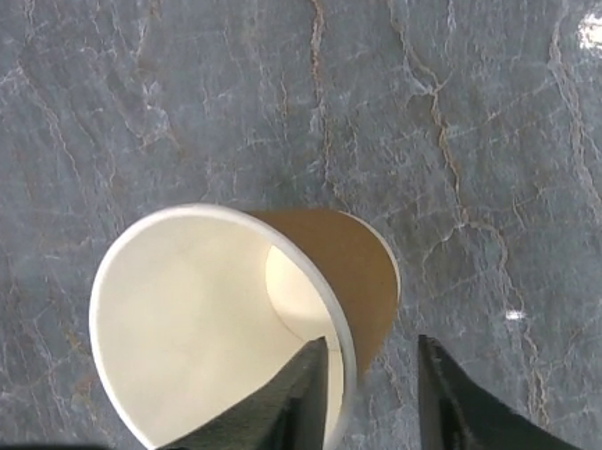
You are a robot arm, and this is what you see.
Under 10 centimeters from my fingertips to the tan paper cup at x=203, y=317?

yes

